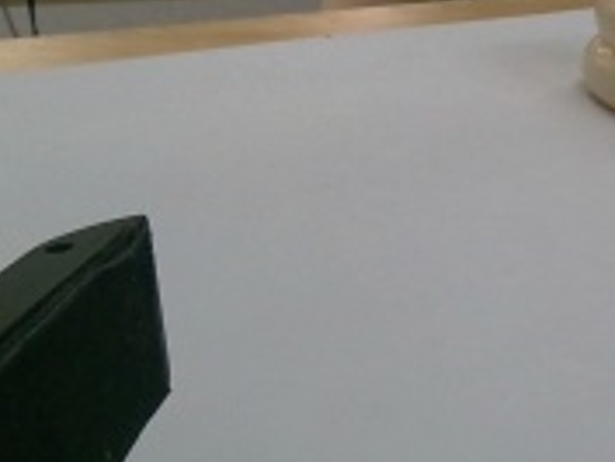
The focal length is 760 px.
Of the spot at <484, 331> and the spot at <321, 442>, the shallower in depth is the spot at <321, 442>.
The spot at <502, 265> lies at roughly 27.6 cm from the camera.
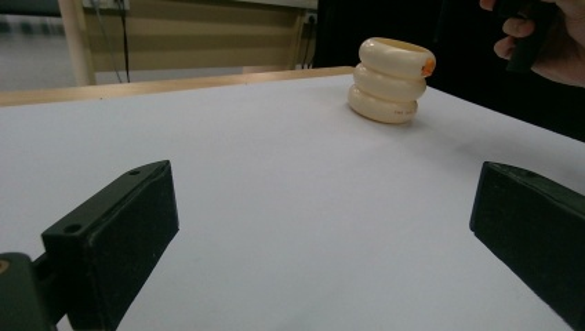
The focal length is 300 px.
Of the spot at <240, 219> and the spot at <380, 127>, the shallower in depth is the spot at <240, 219>.
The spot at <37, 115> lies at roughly 29.2 cm from the camera.
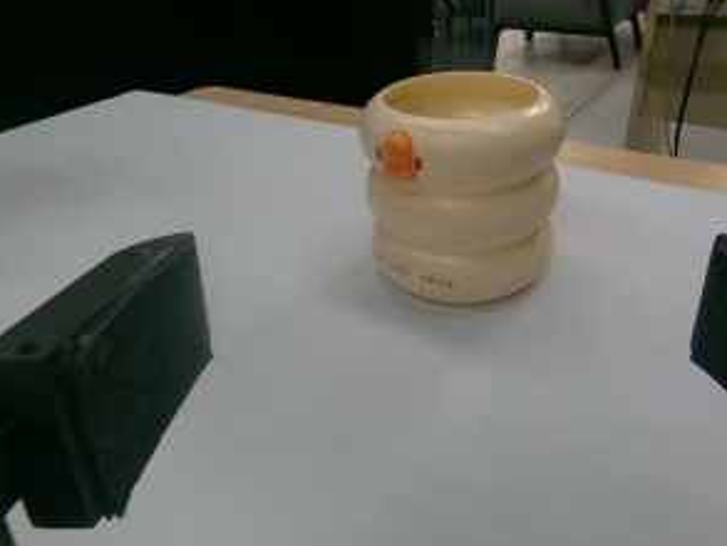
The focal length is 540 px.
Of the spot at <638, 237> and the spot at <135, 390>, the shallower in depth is the spot at <135, 390>.
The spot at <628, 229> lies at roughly 33.0 cm from the camera.
